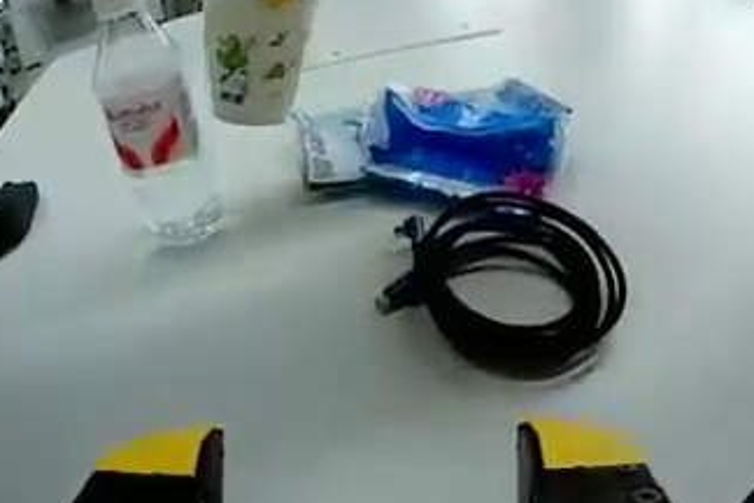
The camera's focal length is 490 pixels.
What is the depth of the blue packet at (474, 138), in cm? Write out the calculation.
Actual size ≈ 13.7 cm
Edges: (364, 141), (564, 136)
Size in pixels = √((564 − 364)² + (141 − 136)²) = 200 px
Depth = focal length × actual size / size in pixels = 490 × 13.7 / 200 = 33.6 cm
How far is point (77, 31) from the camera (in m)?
2.09
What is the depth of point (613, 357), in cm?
20.9
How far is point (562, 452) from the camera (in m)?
0.09
